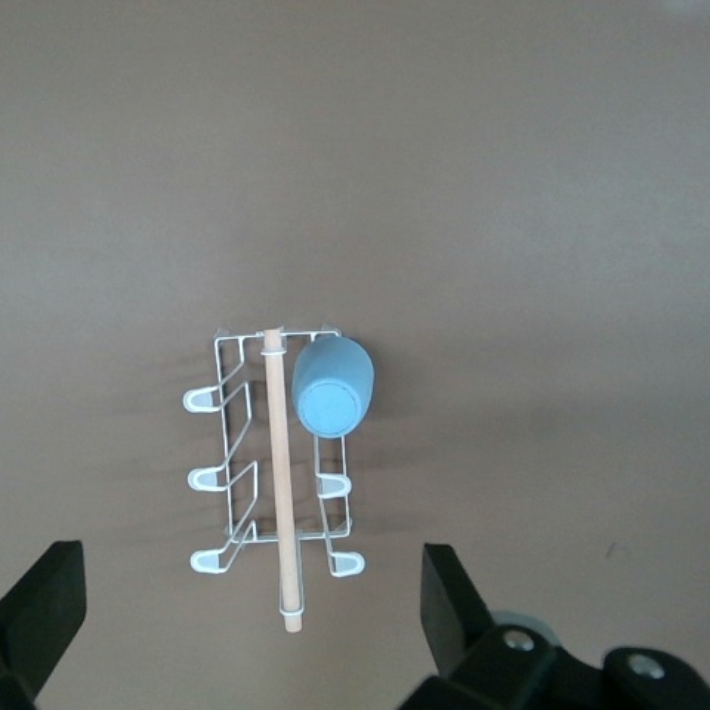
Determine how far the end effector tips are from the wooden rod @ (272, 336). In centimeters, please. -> 29 cm from the fingertips.
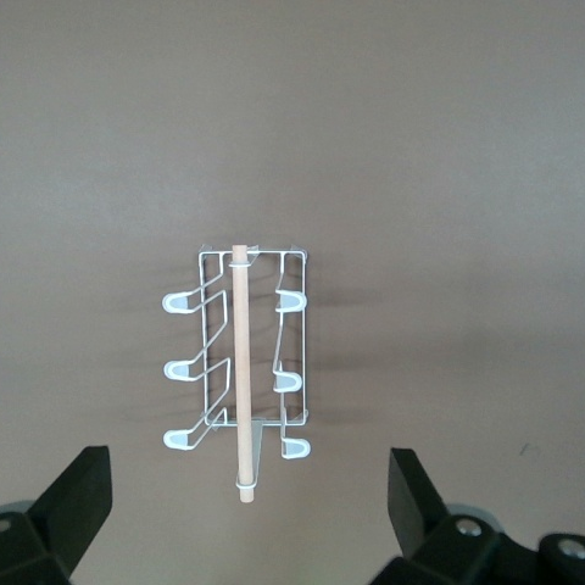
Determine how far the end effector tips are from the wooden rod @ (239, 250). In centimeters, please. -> 28 cm from the fingertips.
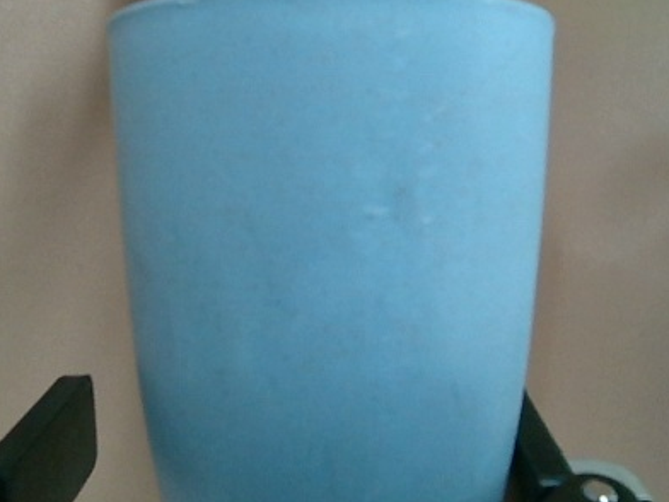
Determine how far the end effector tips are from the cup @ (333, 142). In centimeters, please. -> 10 cm from the fingertips.
